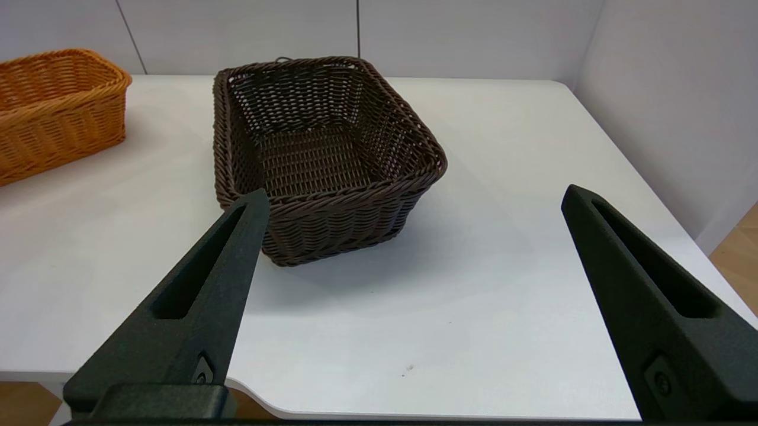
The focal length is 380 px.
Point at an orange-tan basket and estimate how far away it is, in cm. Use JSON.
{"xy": [53, 106], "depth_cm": 44.4}
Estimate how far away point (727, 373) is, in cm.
6.3
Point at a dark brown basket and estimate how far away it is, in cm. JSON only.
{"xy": [320, 148], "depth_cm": 51.6}
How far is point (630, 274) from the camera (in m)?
0.086
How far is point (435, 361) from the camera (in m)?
0.286
